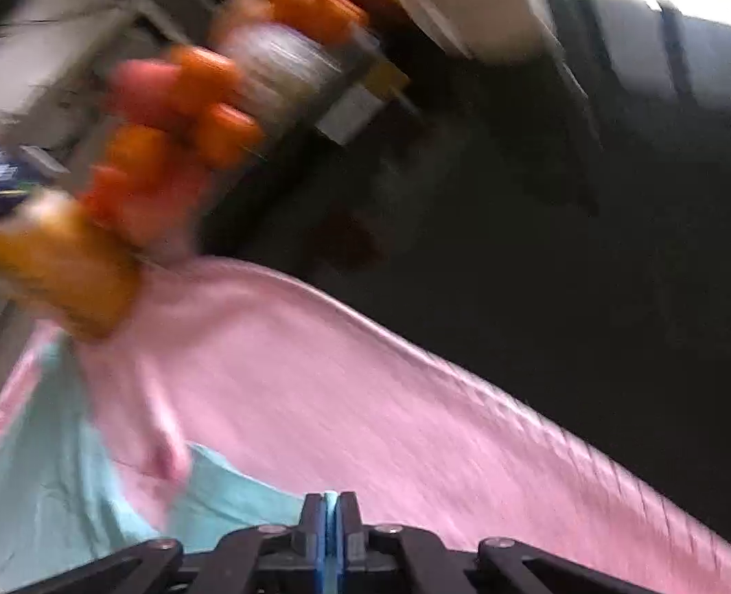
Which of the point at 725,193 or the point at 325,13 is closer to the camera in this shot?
the point at 725,193

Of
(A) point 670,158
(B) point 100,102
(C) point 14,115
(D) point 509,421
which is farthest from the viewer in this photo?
(B) point 100,102

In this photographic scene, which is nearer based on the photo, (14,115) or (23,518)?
(23,518)

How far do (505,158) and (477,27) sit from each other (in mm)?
125

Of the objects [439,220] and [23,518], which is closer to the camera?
[439,220]

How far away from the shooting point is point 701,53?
0.716 ft

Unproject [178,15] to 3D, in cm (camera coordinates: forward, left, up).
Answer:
(185.0, 75.7, 124.1)

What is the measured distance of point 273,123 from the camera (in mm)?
326

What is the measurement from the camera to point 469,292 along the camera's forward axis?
21.2cm

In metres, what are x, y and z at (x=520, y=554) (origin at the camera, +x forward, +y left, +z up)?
(0.080, -0.029, -0.045)

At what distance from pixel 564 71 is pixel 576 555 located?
9.88 inches

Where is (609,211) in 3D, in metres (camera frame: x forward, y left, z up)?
(0.198, -0.103, 0.039)

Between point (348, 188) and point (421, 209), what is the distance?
59 mm

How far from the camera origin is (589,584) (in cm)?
6.7

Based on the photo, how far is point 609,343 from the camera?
169 mm

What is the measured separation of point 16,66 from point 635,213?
234.8 cm

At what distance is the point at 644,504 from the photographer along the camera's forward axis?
13.3 centimetres

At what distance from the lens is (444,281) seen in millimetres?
223

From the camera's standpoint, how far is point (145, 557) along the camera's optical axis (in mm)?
74

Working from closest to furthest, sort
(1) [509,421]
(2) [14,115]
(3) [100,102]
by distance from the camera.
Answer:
(1) [509,421]
(2) [14,115]
(3) [100,102]

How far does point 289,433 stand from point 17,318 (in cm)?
208.8

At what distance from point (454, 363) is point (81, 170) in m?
2.277

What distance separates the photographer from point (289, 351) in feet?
0.815
